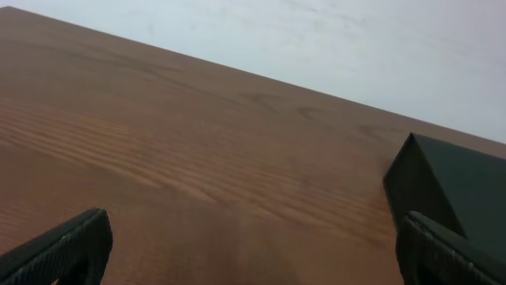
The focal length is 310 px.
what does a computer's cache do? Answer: It keeps frequently used data close at hand so it can be fetched faster.
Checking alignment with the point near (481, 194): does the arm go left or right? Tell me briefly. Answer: Right, as far as I can tell.
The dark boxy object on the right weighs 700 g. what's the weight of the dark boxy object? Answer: 700 g
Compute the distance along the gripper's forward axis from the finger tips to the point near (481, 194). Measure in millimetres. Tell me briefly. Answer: About 170 mm along the axis.
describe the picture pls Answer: A brown wood-look surface against a pale background, with a dark boxy object at the right and black gripper tips in the bottom corners.
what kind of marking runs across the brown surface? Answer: It has streaky, wood-grain-like lines running along it.
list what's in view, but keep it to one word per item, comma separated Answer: Table, box, gripper
